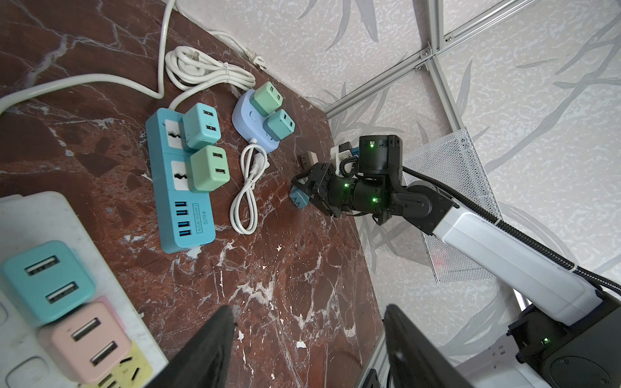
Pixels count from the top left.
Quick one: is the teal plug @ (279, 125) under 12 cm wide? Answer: yes
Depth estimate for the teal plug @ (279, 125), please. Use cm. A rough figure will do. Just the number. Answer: 41
